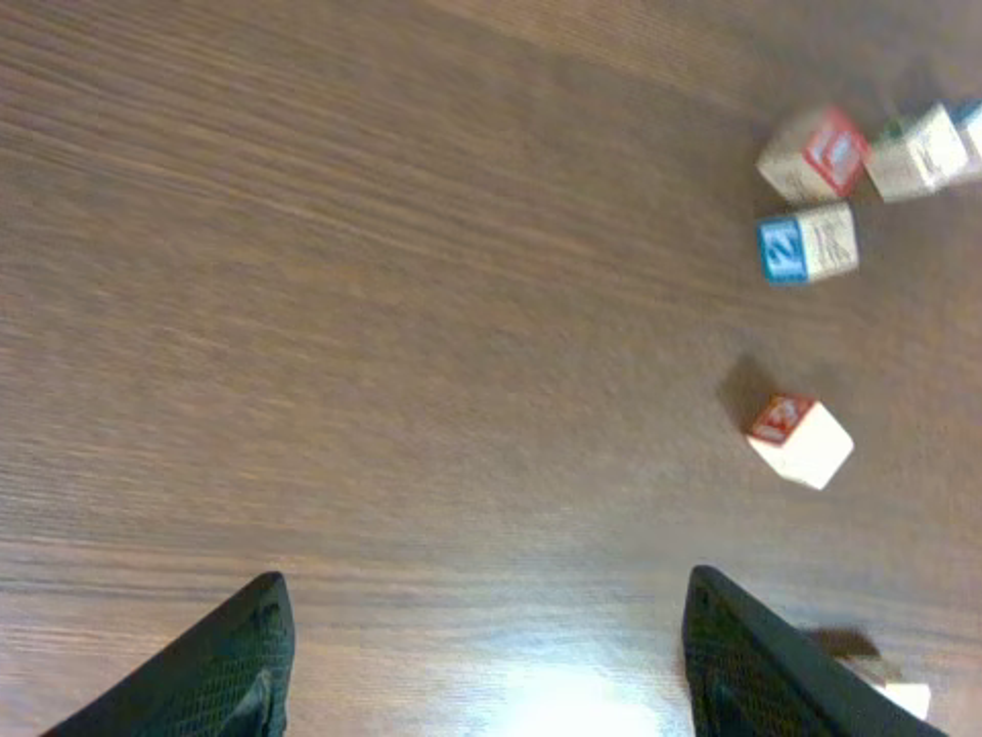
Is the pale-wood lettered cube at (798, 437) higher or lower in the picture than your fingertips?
higher
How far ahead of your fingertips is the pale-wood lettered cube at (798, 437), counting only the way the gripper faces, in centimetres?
about 20.0 centimetres
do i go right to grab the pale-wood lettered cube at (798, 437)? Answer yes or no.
yes
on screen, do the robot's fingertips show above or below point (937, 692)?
above
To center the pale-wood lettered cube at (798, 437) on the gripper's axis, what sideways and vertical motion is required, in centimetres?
right 14.7 centimetres and down 9.6 centimetres
